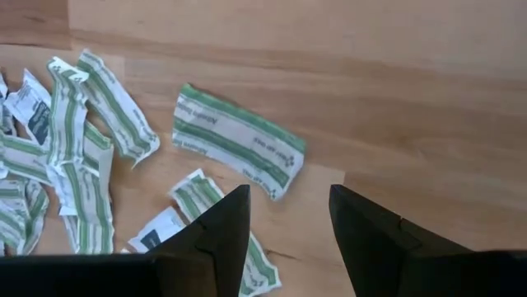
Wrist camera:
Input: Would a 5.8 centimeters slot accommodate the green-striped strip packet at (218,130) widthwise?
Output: Yes
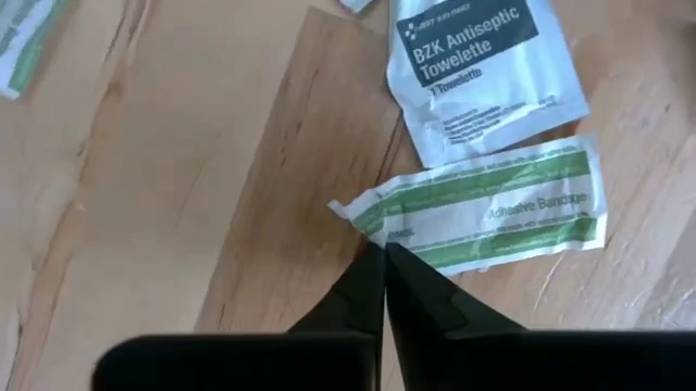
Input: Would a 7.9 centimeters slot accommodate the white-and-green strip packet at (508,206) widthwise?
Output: Yes
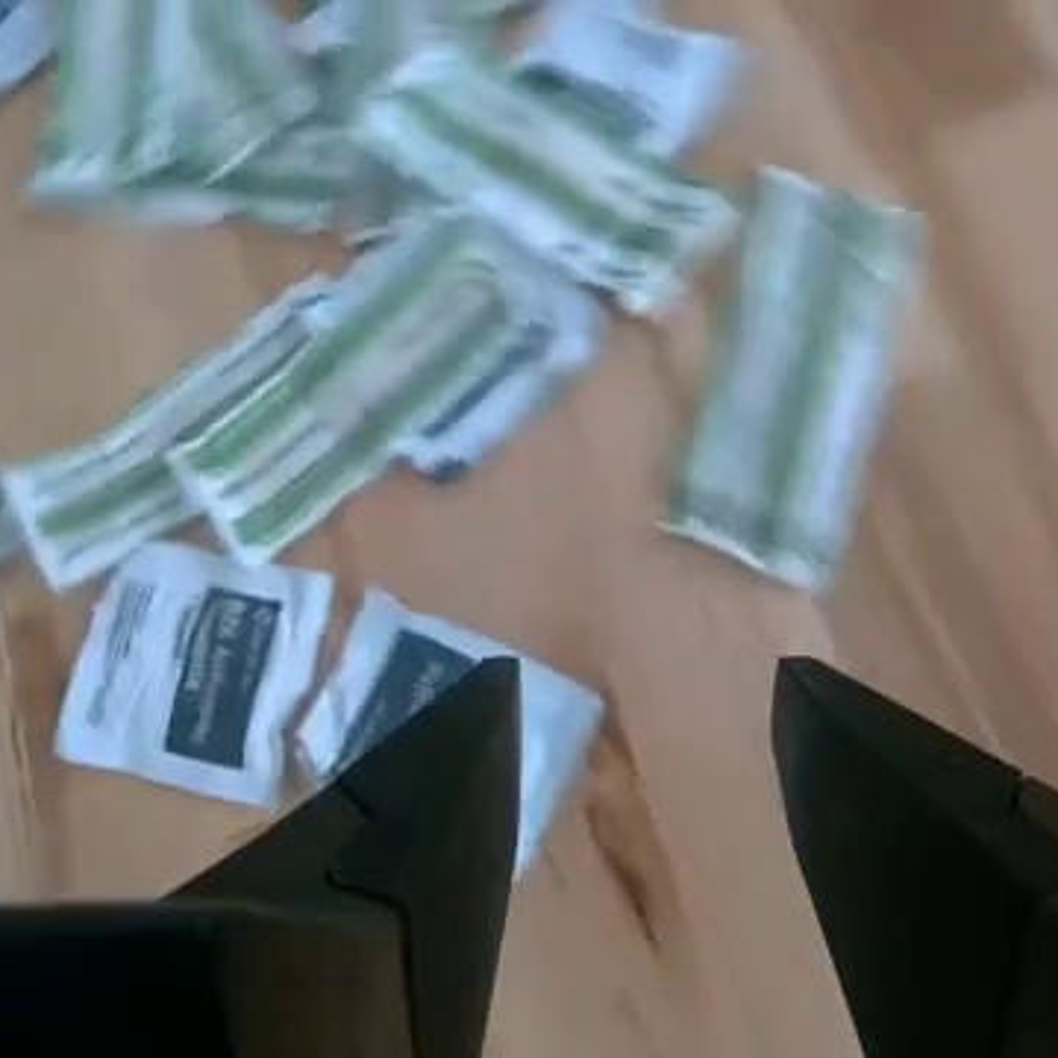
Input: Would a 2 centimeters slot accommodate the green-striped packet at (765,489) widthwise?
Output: No
